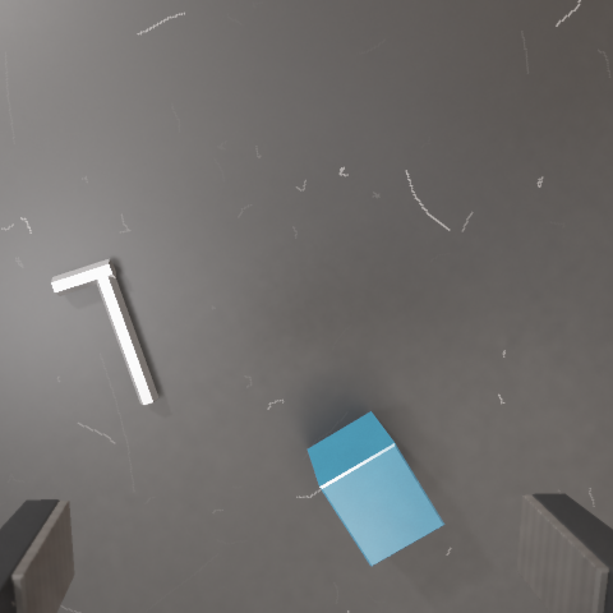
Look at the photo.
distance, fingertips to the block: 115 millimetres
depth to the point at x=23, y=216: 228 millimetres
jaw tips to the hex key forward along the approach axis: 127 millimetres
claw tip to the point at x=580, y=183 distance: 209 millimetres
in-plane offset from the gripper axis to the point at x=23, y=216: left by 105 millimetres; up by 63 millimetres
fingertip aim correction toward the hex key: left by 64 millimetres; up by 20 millimetres
